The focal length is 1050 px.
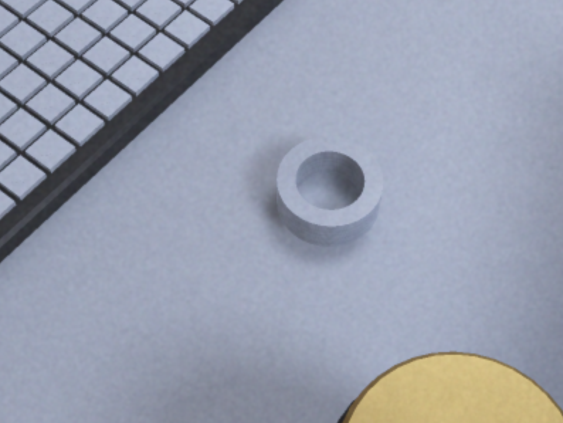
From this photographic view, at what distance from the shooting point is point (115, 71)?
51.8 centimetres

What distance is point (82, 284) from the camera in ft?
1.568

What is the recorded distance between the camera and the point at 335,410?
447 mm

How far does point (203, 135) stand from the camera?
52.0cm

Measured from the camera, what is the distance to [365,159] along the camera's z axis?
19.32 inches

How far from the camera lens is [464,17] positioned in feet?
1.840
